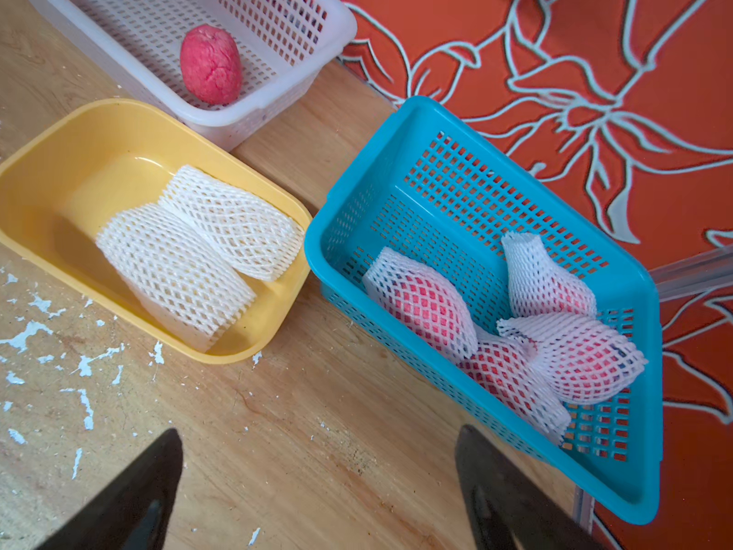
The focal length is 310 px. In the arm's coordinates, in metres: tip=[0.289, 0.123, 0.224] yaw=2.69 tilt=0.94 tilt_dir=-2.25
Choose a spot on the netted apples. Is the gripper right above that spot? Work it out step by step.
Netted apples: pixel (419, 305)
Going straight down, the gripper lands at: (253, 431)
Error right in the image ≈ 0.133 m
Error up in the image ≈ 0.099 m
Image right, in the arm's axes = (cos(yaw), sin(yaw)) = (cos(2.69), sin(2.69)) = (-0.900, 0.436)
Image up, in the arm's axes = (-sin(yaw), cos(yaw)) = (-0.436, -0.900)
Move = error right * image right + error up * image up = 0.133 * (-0.900, 0.436) + 0.099 * (-0.436, -0.900) = (-0.163, -0.031) m
Target = tip + move = (0.289, 0.123) + (-0.163, -0.031) = (0.126, 0.092) m
Distance to move = sqrt((-0.163)^2 + (-0.031)^2) = 0.166 m
Lined up (within 0.02 m)? 0.166 >= 0.02, so no
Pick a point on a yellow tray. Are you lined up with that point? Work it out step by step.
Yellow tray: pixel (34, 157)
Going straight down, the gripper lands at: (253, 431)
Error right in the image ≈ -0.203 m
Error up in the image ≈ 0.188 m
Image right, in the arm's axes = (cos(yaw), sin(yaw)) = (cos(2.69), sin(2.69)) = (-0.900, 0.436)
Image up, in the arm's axes = (-sin(yaw), cos(yaw)) = (-0.436, -0.900)
Move = error right * image right + error up * image up = -0.203 * (-0.900, 0.436) + 0.188 * (-0.436, -0.900) = (0.101, -0.258) m
Target = tip + move = (0.289, 0.123) + (0.101, -0.258) = (0.390, -0.135) m
Distance to move = sqrt(0.101^2 + (-0.258)^2) = 0.277 m
Lined up (within 0.02 m)? 0.277 >= 0.02, so no
